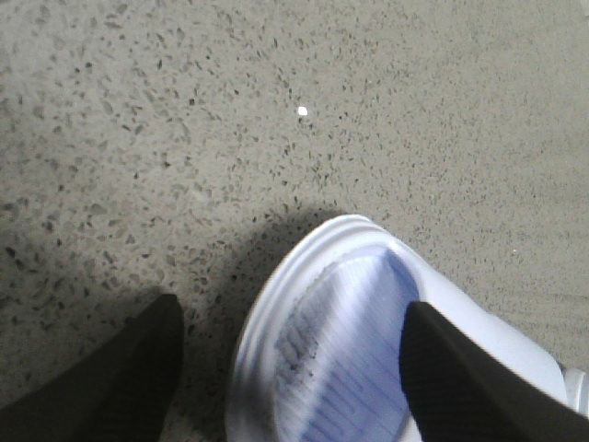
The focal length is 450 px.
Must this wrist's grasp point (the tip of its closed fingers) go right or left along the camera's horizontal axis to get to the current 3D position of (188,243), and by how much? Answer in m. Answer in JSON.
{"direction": "left", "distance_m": 0.031}

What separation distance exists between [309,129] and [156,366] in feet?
0.345

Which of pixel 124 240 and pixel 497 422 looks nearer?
pixel 497 422

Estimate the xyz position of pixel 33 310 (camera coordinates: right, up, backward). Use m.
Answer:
(-0.060, -0.025, -0.105)

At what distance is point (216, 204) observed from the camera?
0.463 feet

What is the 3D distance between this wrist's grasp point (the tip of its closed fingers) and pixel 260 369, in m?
0.012

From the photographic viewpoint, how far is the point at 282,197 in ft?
0.527

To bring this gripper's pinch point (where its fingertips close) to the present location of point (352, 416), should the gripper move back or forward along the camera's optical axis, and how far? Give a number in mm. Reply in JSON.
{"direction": "forward", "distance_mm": 23}

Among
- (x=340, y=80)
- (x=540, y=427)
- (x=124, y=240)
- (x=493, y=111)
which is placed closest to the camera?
(x=540, y=427)

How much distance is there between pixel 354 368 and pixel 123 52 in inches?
4.61

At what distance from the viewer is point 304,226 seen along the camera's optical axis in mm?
167

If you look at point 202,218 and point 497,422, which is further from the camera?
point 202,218

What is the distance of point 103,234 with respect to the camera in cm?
11.7

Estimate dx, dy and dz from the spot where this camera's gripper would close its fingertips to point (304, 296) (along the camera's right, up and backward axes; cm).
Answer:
(0.3, 0.7, -1.0)

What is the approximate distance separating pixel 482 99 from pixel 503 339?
16.2cm

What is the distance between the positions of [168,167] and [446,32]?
190mm

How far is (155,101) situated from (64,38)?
0.026m

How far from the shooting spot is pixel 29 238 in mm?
105

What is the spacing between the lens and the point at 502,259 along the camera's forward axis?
283 millimetres

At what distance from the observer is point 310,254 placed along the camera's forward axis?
130 mm

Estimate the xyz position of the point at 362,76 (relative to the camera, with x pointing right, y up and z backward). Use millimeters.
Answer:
(29, 54, -197)

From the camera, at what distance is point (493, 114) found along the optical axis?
0.288 meters

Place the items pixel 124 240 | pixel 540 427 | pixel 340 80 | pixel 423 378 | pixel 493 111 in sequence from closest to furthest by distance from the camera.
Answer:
pixel 540 427
pixel 423 378
pixel 124 240
pixel 340 80
pixel 493 111

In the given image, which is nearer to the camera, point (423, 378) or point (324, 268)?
point (423, 378)

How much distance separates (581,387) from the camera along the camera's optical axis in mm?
298

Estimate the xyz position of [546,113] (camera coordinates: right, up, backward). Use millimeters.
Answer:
(194, 69, -354)

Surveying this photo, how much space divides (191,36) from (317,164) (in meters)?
0.064
